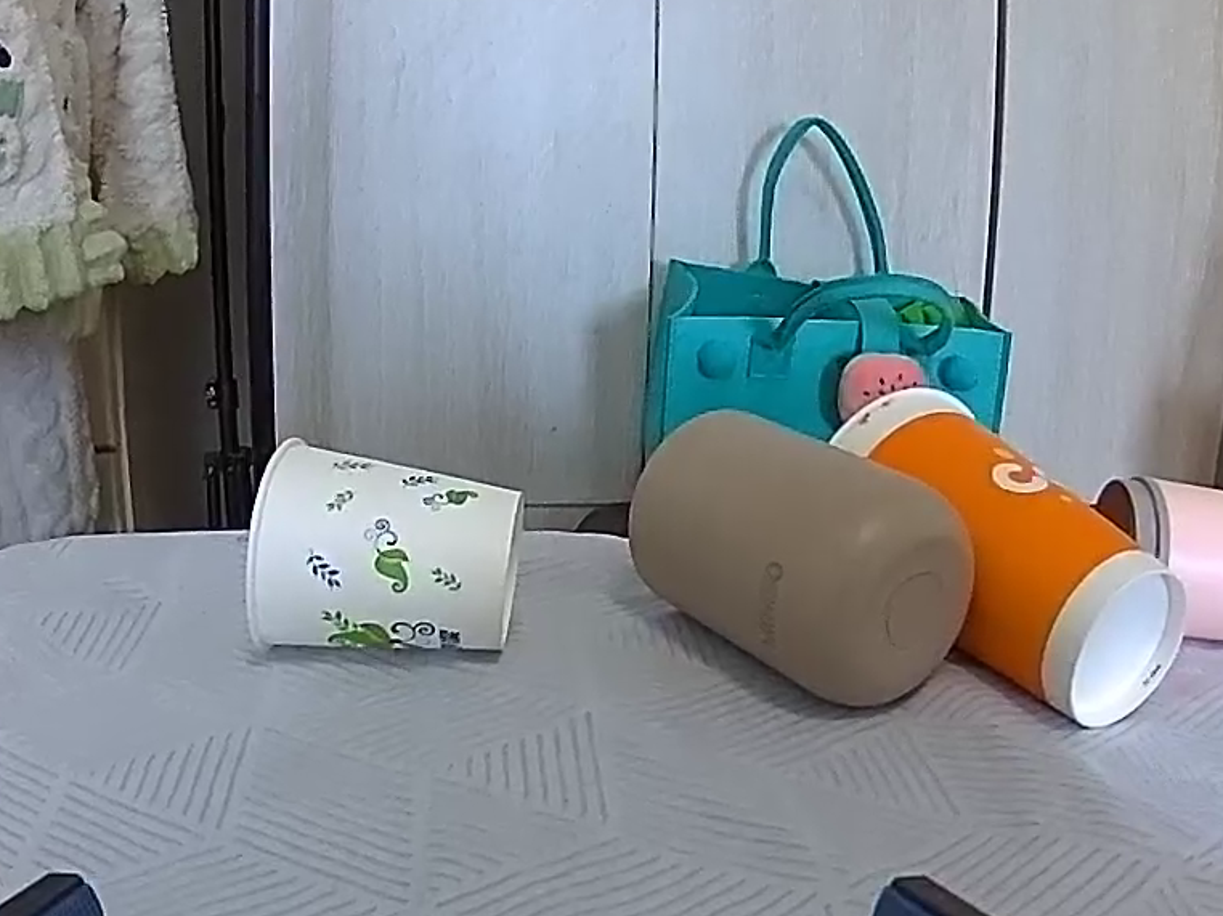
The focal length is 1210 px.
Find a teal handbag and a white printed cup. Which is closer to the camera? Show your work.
Teal handbag: pixel (759, 344), depth ≈ 87.8 cm
White printed cup: pixel (366, 554), depth ≈ 36.3 cm
Depths: 36.3 < 87.8
Closer to the camera: white printed cup
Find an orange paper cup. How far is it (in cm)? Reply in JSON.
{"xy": [1071, 612], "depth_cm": 34.0}
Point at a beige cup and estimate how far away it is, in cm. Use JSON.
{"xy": [822, 562], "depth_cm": 34.1}
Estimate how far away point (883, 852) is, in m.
0.29
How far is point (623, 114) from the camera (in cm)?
99.1
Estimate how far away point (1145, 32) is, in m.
0.98
